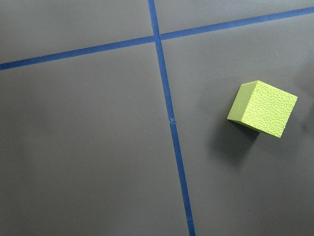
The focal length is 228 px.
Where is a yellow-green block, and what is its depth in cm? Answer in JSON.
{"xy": [262, 108], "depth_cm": 30.9}
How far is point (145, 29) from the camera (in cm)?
36.3
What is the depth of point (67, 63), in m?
0.36
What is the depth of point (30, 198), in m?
0.37
